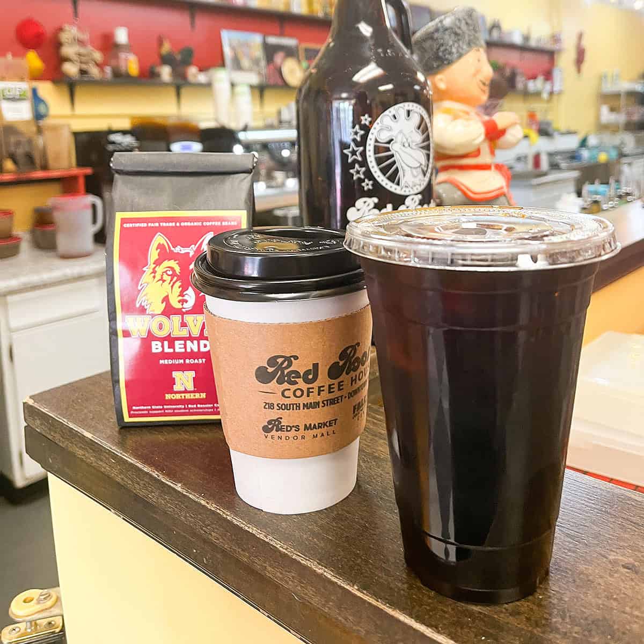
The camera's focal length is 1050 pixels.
The kraft paper cup sleeve: how wide, in inches? It measures about 3.0 inches.
Along its longest axis, how long is the white paper coffee cup at (287,361), in inches? around 5.6 inches
how big is the black plastic cup lid at (277,264) lengthwise
Measure in inches. I make the black plastic cup lid at (277,264) about 3.2 inches.
Estimate the distance between the camera and the ceramic figurine with fur hat at (460,113). Measure in inches. Maybe 44.5 inches.
Tell me the width of the white paper coffee cup at (287,361) in the real world. Measure in inches. Probably around 3.1 inches.
Can you tell how far the clear plastic dome lid at (482,237) is from the camera, in inches? I'd say 17.6 inches.
How far does the clear plastic dome lid at (482,237) extend at its longest, in inches? Maybe 4.5 inches.
